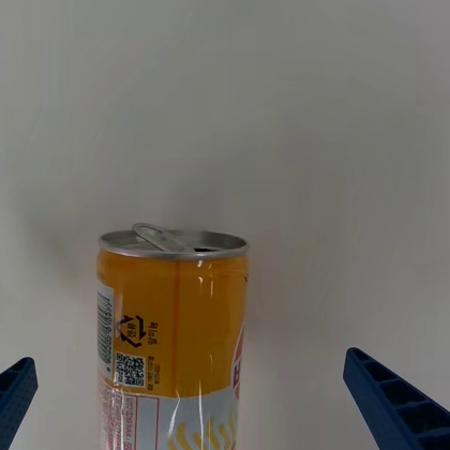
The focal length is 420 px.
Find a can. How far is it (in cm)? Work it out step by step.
Position in the image: (174, 404)
Endpoints: (102, 405), (237, 405)
Span in the image = 237 − 102 = 135 px
Real span ≈ 4.6 cm
Distance = focal length × real span / span in the image = 420 × 4.6 / 135 = 14.3 cm
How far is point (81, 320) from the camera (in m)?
0.188
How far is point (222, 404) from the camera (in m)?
0.138
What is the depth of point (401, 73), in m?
0.150
